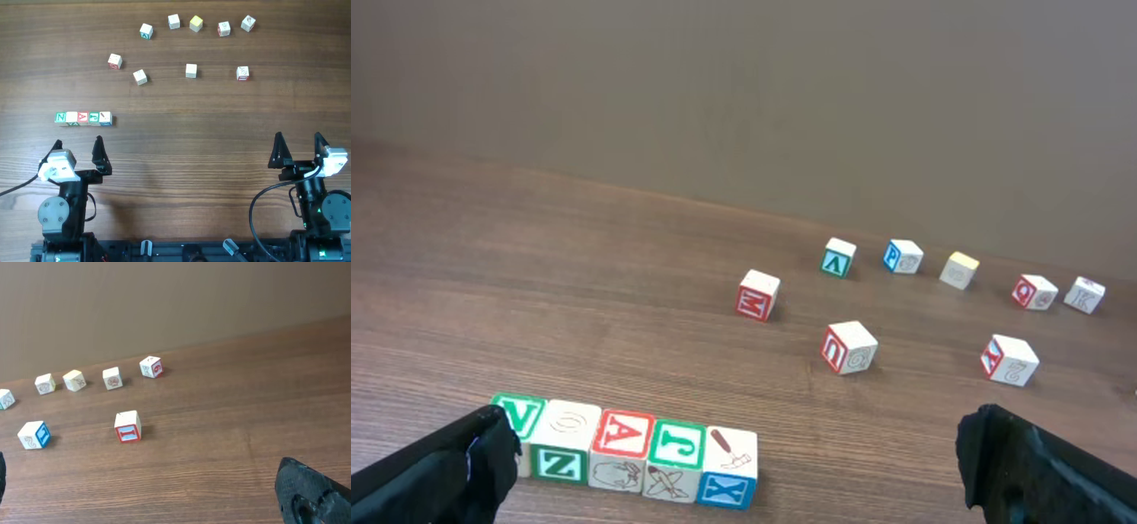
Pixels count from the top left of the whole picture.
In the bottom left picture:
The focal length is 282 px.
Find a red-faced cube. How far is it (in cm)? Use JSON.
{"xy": [127, 427], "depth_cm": 37.8}
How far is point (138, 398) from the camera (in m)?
0.482
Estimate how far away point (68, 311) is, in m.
0.600
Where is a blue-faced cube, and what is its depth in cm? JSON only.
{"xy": [33, 435], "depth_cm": 40.7}
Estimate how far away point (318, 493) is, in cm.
7.3
